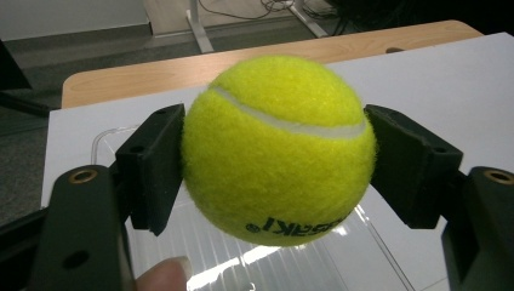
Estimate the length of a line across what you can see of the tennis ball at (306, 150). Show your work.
Real size ≈ 6.8 cm
Endpoints: (182, 150), (375, 150)
Size in the image = 375 − 182 = 193 px
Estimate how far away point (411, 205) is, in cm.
8.4
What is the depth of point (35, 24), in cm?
140.3
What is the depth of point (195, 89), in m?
0.341
